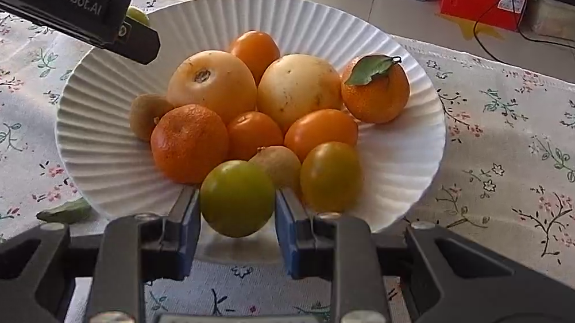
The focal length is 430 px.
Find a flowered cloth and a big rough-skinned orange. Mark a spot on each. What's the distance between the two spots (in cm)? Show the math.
Flowered cloth: at (556, 170), depth ≈ 22.5 cm
Big rough-skinned orange: at (190, 144), depth ≈ 19.1 cm
Offset across the image ≈ 23.8 cm
Depth offset = 22.5 − 19.1 = 3.4 cm
Distance = √(offset across the image² + depth offset²) = √(23.8² + 3.4²) = 24.0 cm
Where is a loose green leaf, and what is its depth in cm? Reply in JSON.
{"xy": [66, 211], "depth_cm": 21.8}
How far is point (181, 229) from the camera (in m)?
0.10
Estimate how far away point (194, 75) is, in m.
0.23
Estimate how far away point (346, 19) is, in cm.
28.5
